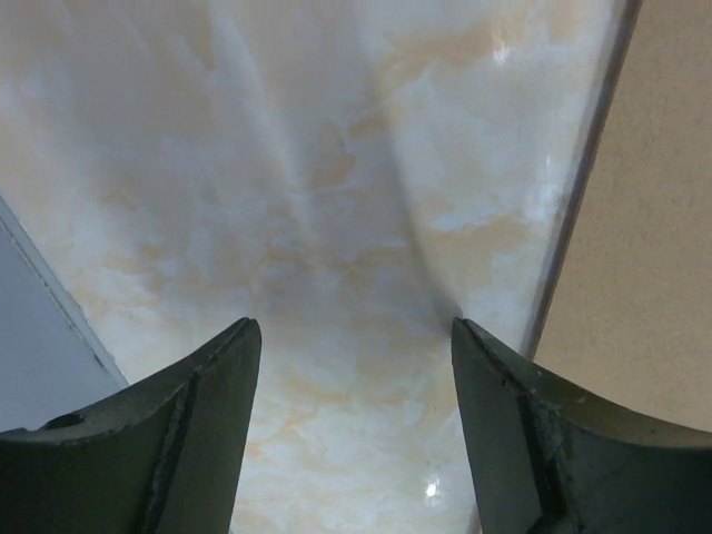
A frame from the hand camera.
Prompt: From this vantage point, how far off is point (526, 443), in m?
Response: 0.086 meters

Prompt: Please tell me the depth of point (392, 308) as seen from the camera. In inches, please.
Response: 5.9 inches

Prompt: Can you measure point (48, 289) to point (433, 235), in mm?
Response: 173 millimeters

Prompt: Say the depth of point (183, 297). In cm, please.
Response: 15.9 centimeters

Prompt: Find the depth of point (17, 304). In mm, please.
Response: 202 millimeters

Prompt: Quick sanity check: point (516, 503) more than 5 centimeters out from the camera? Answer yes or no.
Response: yes

